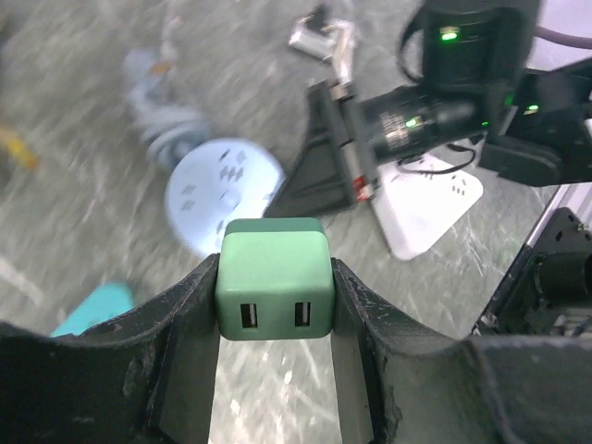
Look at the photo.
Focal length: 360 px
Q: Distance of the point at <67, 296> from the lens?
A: 11.4in
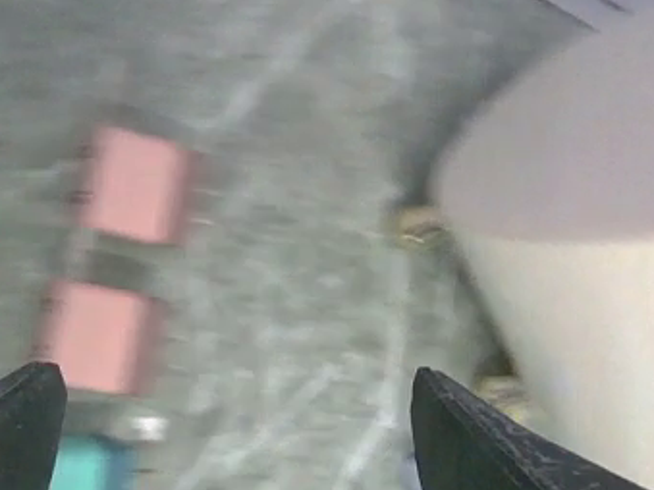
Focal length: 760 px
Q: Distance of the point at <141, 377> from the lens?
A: 11.7in
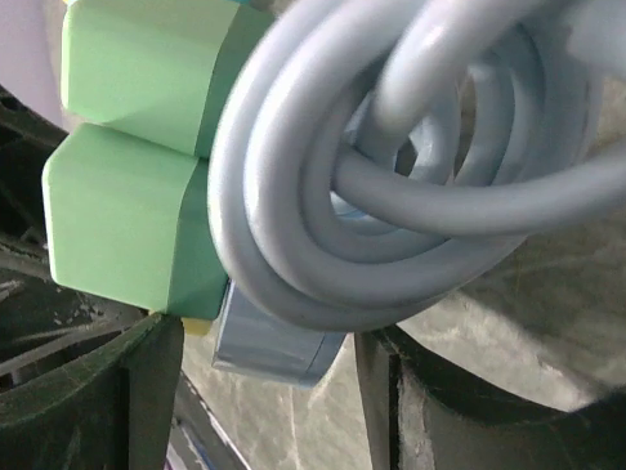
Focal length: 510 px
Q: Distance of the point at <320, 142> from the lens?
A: 2.7in
